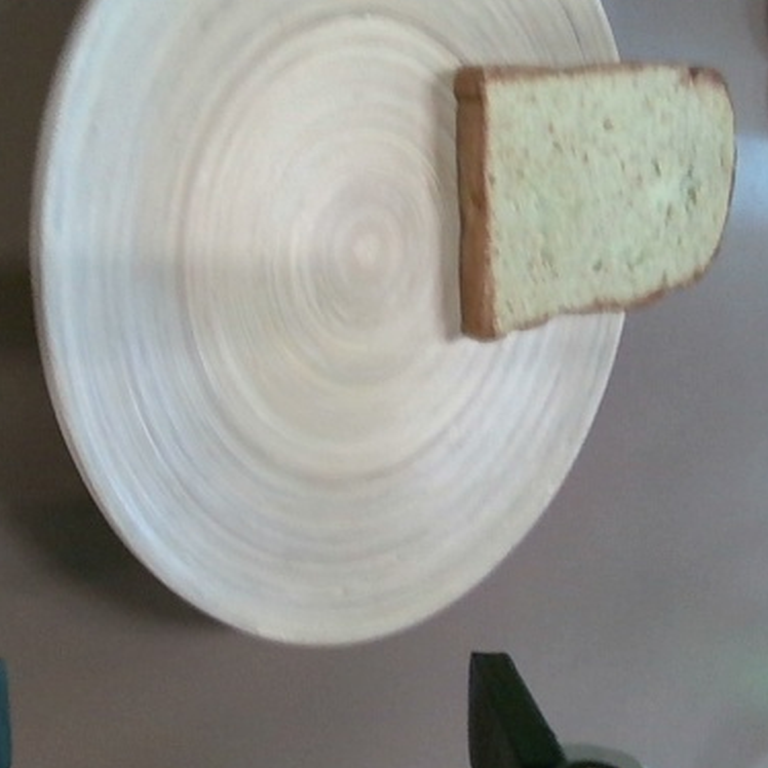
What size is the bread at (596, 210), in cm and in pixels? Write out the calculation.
Actual span ≈ 10.7 cm
Opposite edges: (594, 67), (599, 311)
Apparent span = √((599 − 594)² + (311 − 67)²) = 244 px
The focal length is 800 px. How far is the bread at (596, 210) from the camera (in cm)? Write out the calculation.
Distance from the camera = focal length × actual span ÷ apparent span = 800 × 10.7 ÷ 244 = 35.1 cm
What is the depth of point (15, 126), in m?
0.24
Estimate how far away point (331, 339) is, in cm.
32.1
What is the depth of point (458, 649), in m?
0.43
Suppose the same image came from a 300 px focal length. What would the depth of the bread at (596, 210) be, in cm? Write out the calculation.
Distance from the camera = focal length × actual span ÷ apparent span = 300 × 10.7 ÷ 244 = 13.2 cm
